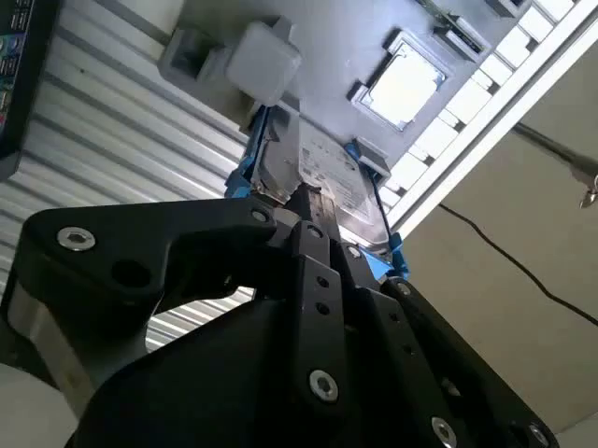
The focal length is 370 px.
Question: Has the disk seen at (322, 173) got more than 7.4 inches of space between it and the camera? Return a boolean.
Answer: True

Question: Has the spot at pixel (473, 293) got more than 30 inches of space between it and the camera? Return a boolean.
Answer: True

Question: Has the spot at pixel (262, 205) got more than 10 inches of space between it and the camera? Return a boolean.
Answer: False

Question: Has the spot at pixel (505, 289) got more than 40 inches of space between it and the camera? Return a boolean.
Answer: True

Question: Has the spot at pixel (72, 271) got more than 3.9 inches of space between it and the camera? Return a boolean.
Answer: False

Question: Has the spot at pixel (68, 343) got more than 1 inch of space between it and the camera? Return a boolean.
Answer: True

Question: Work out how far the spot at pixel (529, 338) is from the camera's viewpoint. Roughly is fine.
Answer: 70 inches

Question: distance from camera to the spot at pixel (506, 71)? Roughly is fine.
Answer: 12 inches

